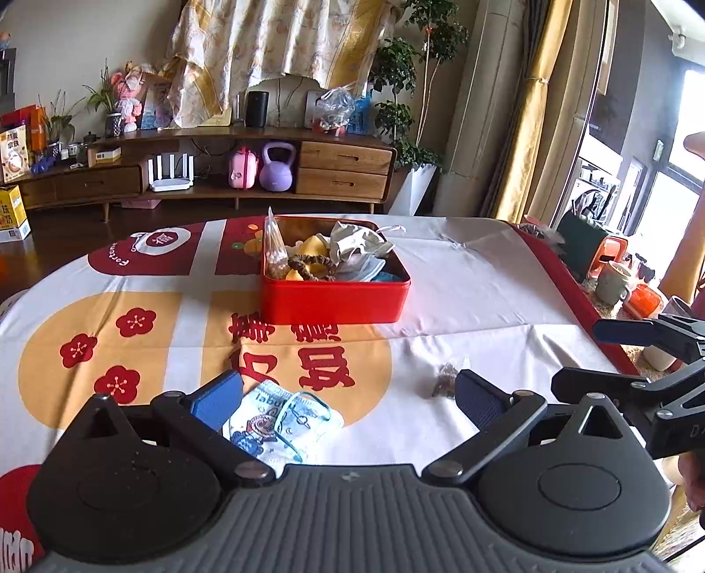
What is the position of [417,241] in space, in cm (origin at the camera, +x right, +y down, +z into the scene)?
(13.4, -10.2, 63.2)

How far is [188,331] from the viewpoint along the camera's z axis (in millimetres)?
344

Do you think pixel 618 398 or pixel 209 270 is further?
pixel 209 270

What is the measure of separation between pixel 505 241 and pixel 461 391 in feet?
2.00

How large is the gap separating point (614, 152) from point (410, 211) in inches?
62.97

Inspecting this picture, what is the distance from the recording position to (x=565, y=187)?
153.0 cm

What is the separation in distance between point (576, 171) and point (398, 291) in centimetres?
188.4

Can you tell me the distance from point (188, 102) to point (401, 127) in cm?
119.1

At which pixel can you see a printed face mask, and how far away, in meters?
(282, 423), 0.261 meters

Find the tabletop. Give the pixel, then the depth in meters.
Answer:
[485,287], 0.542 meters

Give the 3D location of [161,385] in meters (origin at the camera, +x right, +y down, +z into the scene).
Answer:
(-0.183, 0.089, 0.276)

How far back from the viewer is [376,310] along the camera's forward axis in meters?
0.40

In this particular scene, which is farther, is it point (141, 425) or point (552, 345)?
point (552, 345)

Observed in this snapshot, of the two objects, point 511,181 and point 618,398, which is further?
point 511,181

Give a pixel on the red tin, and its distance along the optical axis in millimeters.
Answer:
[335,300], 377 millimeters

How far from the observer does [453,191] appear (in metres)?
1.84

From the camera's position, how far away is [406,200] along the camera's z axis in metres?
1.85

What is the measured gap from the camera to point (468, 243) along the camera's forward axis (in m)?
0.67

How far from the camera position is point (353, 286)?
371 mm

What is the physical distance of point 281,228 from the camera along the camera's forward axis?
1.641ft
